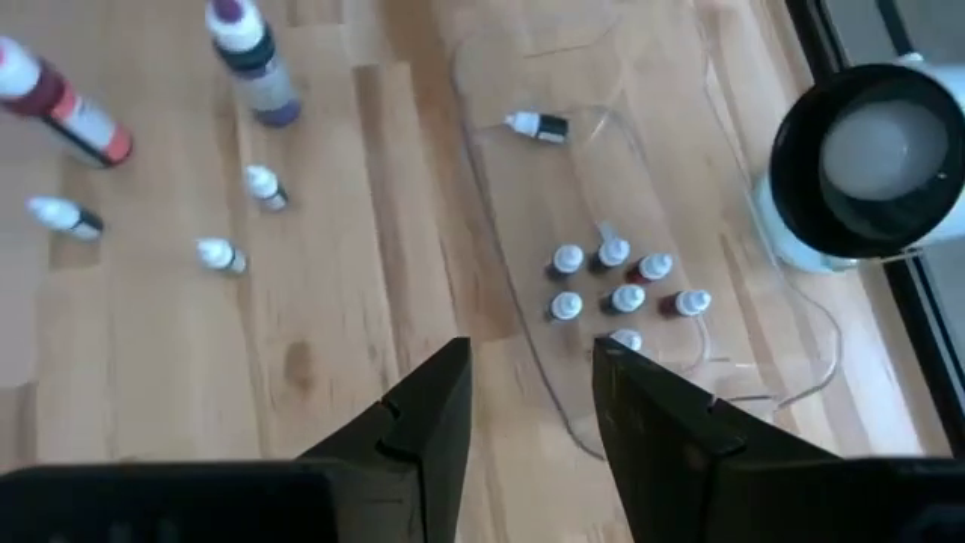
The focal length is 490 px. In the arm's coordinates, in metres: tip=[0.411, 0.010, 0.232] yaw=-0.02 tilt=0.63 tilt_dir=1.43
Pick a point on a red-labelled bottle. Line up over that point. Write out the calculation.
Red-labelled bottle: pixel (38, 97)
Going straight down, the gripper lands at: (475, 391)
Gap right in the image ≈ -0.246 m
Gap up in the image ≈ 0.152 m
Image right, in the arm's axes = (cos(yaw), sin(yaw)) = (cos(-0.02), sin(-0.02)) = (1.000, -0.020)
Image up, in the arm's axes = (-sin(yaw), cos(yaw)) = (0.020, 1.000)
Move = gap right · image right + gap up · image up = -0.246 · (1.000, -0.020) + 0.152 · (0.020, 1.000) = (-0.243, 0.157) m
Target = tip + move = (0.411, 0.010) + (-0.243, 0.157) = (0.168, 0.167) m
Length of the move = √((-0.243)² + 0.157²) = 0.289 m
Lined up before moving (within 0.02 m)? 0.289 ≥ 0.02, so no
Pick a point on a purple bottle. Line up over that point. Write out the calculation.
Purple bottle: pixel (238, 30)
Going straight down, the gripper lands at: (475, 391)
Gap right in the image ≈ -0.141 m
Gap up in the image ≈ 0.192 m
Image right, in the arm's axes = (cos(yaw), sin(yaw)) = (cos(-0.02), sin(-0.02)) = (1.000, -0.020)
Image up, in the arm's axes = (-sin(yaw), cos(yaw)) = (0.020, 1.000)
Move = gap right · image right + gap up · image up = -0.141 · (1.000, -0.020) + 0.192 · (0.020, 1.000) = (-0.137, 0.195) m
Target = tip + move = (0.411, 0.010) + (-0.137, 0.195) = (0.274, 0.205) m
Length of the move = √((-0.137)² + 0.195²) = 0.238 m
Lined up before moving (within 0.02 m)? 0.238 ≥ 0.02, so no
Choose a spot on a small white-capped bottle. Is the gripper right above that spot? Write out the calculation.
Small white-capped bottle: pixel (62, 216)
Going straight down, the gripper lands at: (475, 391)
Gap right in the image ≈ -0.255 m
Gap up in the image ≈ 0.100 m
Image right, in the arm's axes = (cos(yaw), sin(yaw)) = (cos(-0.02), sin(-0.02)) = (1.000, -0.020)
Image up, in the arm's axes = (-sin(yaw), cos(yaw)) = (0.020, 1.000)
Move = gap right · image right + gap up · image up = -0.255 · (1.000, -0.020) + 0.100 · (0.020, 1.000) = (-0.253, 0.105) m
Target = tip + move = (0.411, 0.010) + (-0.253, 0.105) = (0.158, 0.115) m
Length of the move = √((-0.253)² + 0.105²) = 0.274 m
Lined up (within 0.02 m)? 0.274 ≥ 0.02, so no
